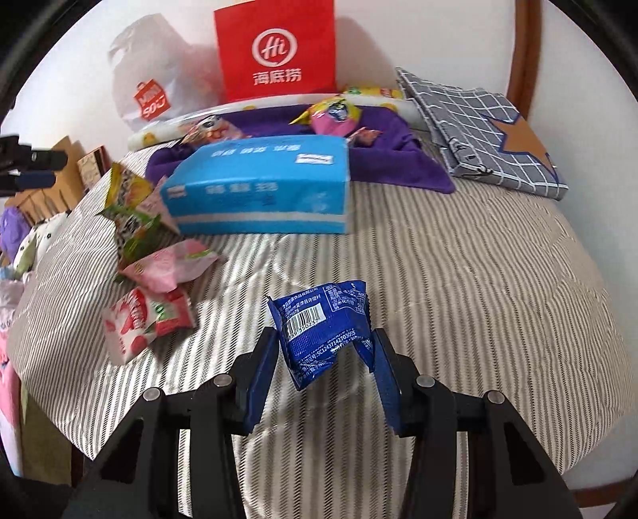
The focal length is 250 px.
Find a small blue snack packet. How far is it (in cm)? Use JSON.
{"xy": [315, 321], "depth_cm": 10.7}
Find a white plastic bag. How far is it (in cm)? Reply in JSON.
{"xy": [176, 83], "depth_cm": 31.7}
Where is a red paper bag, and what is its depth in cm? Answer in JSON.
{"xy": [273, 65], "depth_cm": 33.8}
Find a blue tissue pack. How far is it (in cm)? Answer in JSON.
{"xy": [286, 183], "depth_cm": 16.1}
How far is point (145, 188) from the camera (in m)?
0.20
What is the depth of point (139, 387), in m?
0.12
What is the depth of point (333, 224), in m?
0.19
